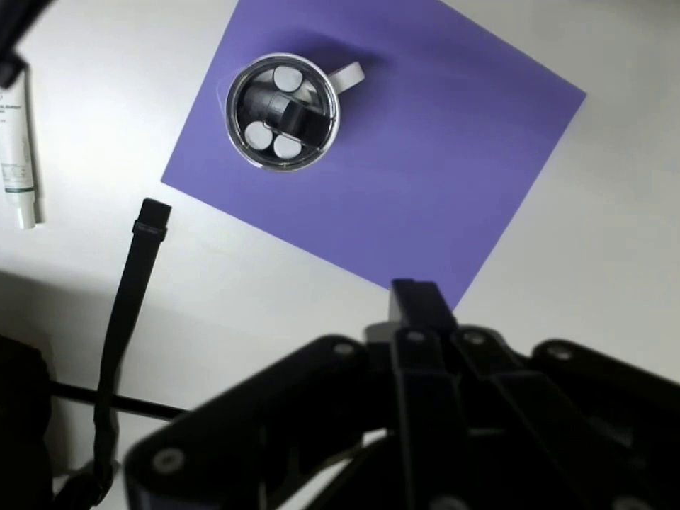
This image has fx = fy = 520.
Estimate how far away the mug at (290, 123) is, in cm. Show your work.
Actual size ≈ 8.3 cm
Endpoints: (284, 170), (299, 56)
Apparent size = √((299 − 284)² + (170 − 56)²) = 115 px
Distance from the camera = focal length × actual size ÷ apparent size = 520 × 8.3 ÷ 115 = 37.5 cm
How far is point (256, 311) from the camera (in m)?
0.541
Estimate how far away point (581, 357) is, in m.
0.119
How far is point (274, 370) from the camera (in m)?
0.112
